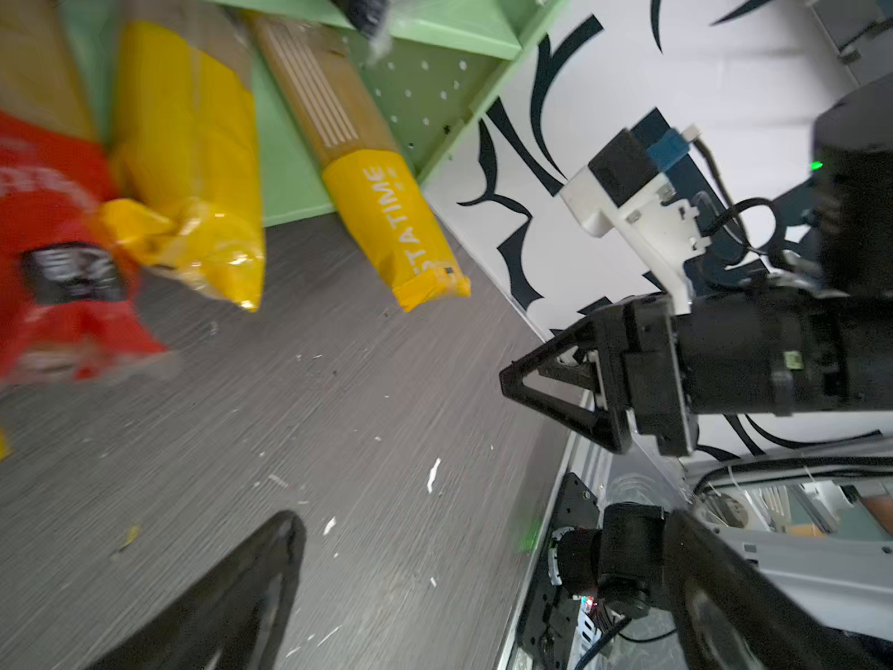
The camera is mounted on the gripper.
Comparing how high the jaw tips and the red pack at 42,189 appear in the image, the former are lower.
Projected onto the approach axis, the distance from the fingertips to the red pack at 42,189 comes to 10 cm.
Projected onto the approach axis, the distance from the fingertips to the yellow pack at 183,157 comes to 15 cm.
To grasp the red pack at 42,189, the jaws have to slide left.
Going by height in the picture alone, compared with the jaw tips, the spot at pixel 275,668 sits lower.
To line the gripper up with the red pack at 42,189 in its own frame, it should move 17 cm left and 6 cm up.
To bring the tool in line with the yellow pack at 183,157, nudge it left.
